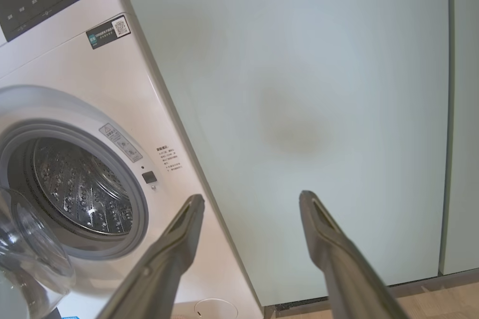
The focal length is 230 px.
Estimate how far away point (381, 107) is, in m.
0.369
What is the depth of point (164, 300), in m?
0.070
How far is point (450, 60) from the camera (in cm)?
33.7
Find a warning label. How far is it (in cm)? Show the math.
Location: (115, 136)
Endpoints: (103, 126), (139, 159)
Apparent size = sqrt((139 - 103)**2 + (159 - 126)**2) = 49 px
Physical size ~ 8.3 cm
Depth = focal length * physical size / apparent size = 230 * 8.3 / 49 = 39.0 cm
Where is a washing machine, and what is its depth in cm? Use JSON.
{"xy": [66, 131], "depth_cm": 41.8}
